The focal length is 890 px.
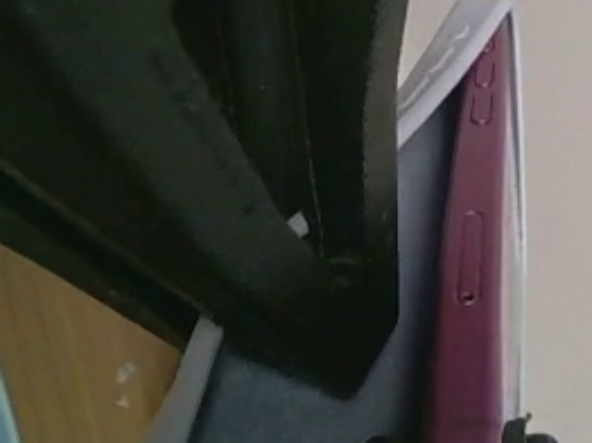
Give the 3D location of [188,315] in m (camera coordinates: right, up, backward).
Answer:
(-0.011, -0.010, -0.102)

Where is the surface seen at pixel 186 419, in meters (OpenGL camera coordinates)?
(-0.011, -0.021, -0.097)

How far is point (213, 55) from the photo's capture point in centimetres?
11.0

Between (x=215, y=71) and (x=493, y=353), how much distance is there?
0.048 m

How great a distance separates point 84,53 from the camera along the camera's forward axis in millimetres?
57

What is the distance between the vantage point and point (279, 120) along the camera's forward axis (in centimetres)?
10.6

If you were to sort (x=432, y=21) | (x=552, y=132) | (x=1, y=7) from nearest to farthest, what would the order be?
(x=1, y=7)
(x=552, y=132)
(x=432, y=21)

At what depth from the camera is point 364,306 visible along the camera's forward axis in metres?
0.107

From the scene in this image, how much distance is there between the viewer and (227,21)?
10.5cm

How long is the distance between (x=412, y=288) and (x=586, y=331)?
0.456 meters

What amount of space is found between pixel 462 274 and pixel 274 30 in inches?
1.40

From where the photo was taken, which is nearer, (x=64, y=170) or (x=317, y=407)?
(x=64, y=170)

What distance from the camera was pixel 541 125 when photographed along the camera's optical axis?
542 mm

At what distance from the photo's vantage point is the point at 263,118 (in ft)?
0.351

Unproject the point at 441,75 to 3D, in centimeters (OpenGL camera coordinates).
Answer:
(2.2, 2.2, -13.4)

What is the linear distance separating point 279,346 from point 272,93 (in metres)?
0.030

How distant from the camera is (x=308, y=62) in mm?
103

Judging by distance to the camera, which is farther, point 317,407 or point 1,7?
point 317,407

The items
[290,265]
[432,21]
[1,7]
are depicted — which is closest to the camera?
[1,7]

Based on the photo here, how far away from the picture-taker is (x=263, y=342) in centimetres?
9.5

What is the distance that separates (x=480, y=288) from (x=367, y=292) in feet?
0.047
